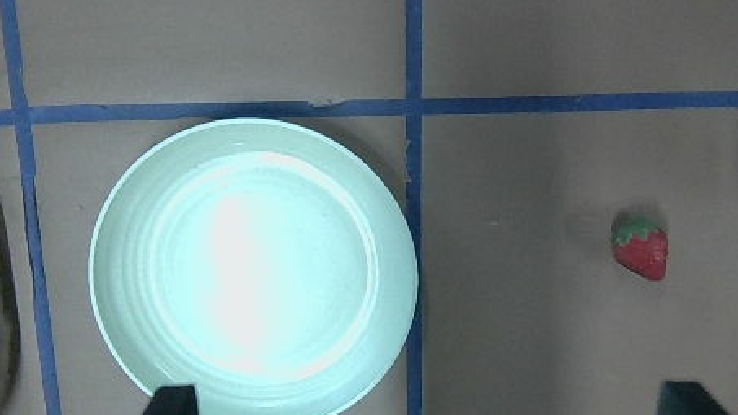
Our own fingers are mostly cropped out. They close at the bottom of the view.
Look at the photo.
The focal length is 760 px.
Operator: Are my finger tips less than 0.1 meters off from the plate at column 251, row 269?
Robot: No.
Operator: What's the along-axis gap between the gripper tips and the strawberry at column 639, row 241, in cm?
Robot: Around 29.4 centimeters.
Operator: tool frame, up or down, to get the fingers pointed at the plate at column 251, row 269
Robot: Down.
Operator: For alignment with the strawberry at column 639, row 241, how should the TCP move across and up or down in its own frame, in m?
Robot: Right 0.140 meters / down 0.034 meters.
